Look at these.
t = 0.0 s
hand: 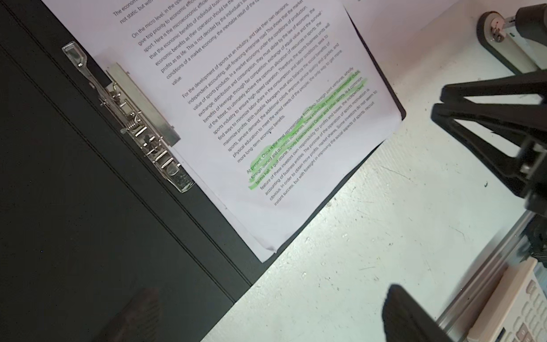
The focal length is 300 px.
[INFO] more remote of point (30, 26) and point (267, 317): point (267, 317)
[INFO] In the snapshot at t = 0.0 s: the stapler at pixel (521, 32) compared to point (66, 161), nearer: point (66, 161)
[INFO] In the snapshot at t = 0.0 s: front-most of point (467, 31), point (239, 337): point (239, 337)
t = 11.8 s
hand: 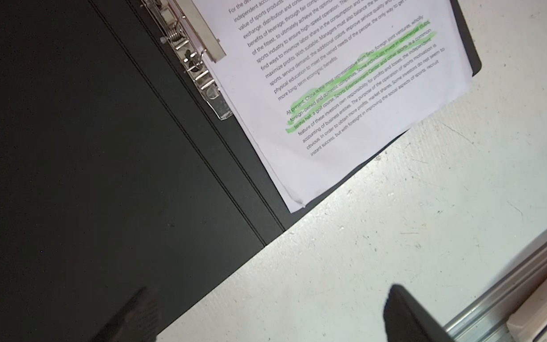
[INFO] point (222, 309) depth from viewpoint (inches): 10.6
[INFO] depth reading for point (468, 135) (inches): 11.7
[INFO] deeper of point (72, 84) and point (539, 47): point (539, 47)
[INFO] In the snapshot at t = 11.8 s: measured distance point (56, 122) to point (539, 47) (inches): 17.1
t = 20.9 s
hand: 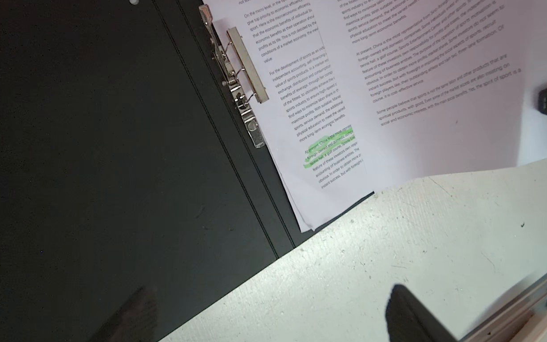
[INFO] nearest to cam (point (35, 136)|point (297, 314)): point (35, 136)
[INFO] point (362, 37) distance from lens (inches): 12.6
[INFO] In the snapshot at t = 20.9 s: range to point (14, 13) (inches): 9.0
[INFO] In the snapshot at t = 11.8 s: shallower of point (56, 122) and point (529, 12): point (56, 122)
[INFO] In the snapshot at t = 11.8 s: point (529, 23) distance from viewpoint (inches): 11.2
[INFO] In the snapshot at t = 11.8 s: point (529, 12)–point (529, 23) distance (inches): 0.4
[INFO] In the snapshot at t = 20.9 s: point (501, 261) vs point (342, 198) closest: point (342, 198)
